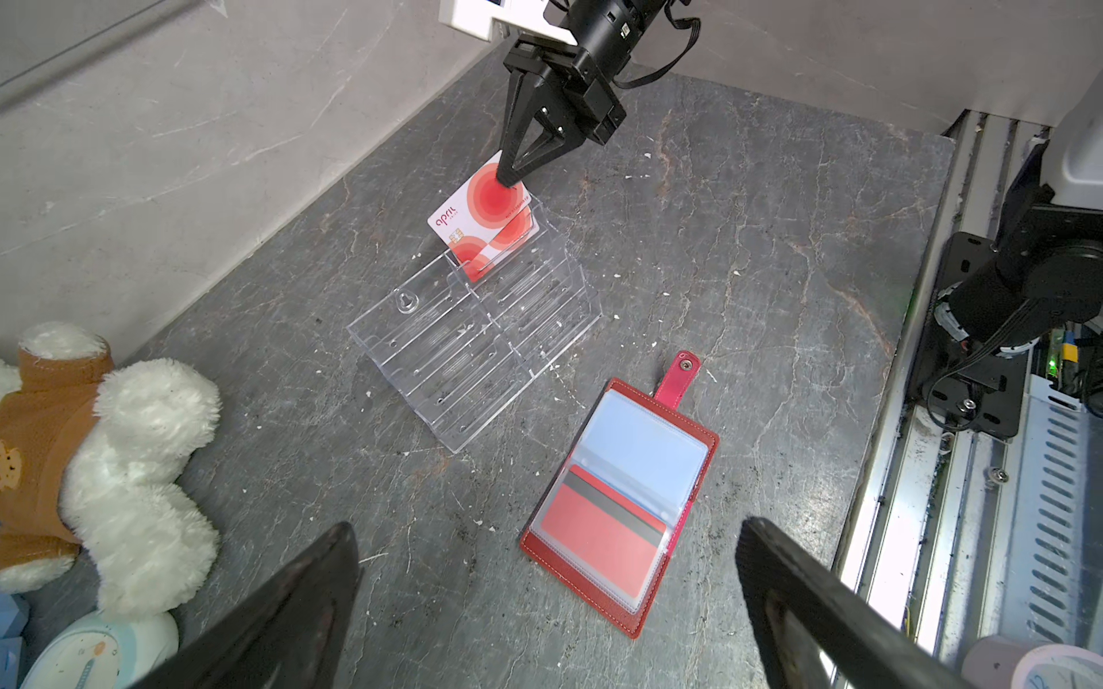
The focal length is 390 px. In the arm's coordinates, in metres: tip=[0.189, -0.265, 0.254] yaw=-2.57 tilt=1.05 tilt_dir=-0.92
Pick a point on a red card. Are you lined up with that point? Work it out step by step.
Red card: pixel (596, 537)
Going straight down, the gripper lands at: (592, 580)
Gap right in the picture ≈ 0.005 m
Gap up in the picture ≈ 0.026 m
Picture right, in the arm's axes = (cos(yaw), sin(yaw)) = (cos(-2.57), sin(-2.57)) = (-0.841, -0.541)
Picture up, in the arm's axes = (-sin(yaw), cos(yaw)) = (0.541, -0.841)
Move = gap right · picture right + gap up · picture up = 0.005 · (-0.841, -0.541) + 0.026 · (0.541, -0.841) = (0.010, -0.025) m
New position = tip + move = (0.189, -0.265) + (0.010, -0.025) = (0.199, -0.290) m
Length of the move = √(0.010² + (-0.025)²) = 0.027 m
Lined up (within 0.02 m)? 0.027 ≥ 0.02, so no
